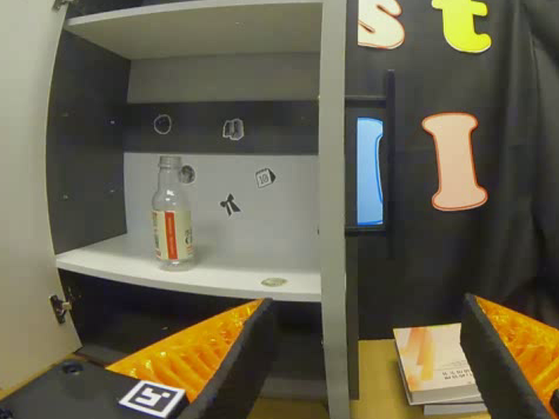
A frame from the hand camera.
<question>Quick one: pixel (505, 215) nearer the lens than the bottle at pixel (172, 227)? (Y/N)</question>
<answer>N.</answer>
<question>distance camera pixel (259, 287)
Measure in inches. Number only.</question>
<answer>19.7</answer>
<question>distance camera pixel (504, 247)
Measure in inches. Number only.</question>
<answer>38.2</answer>
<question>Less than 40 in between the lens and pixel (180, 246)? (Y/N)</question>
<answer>Y.</answer>
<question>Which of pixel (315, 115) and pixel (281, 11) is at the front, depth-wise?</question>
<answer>pixel (281, 11)</answer>
